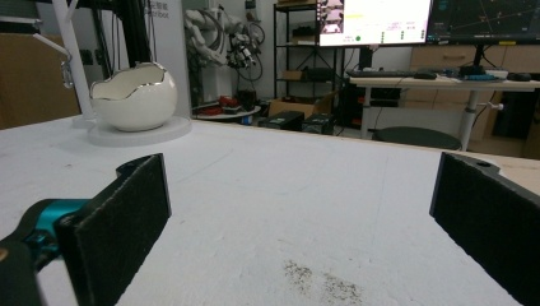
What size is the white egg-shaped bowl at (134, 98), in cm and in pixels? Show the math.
Physical size ≈ 12.7 cm
Edges: (95, 113), (175, 86)
Size in pixels = √((175 − 95)² + (113 − 86)²) = 84 px
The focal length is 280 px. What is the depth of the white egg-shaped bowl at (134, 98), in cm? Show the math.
Distance from the camera = focal length × physical size / size in pixels = 280 × 12.7 / 84 = 42.3 cm
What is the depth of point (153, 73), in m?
0.47
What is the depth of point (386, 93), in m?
2.39
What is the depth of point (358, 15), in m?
1.54
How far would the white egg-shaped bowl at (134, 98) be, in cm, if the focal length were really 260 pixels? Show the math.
Distance from the camera = focal length × physical size / size in pixels = 260 × 12.7 / 84 = 39.3 cm
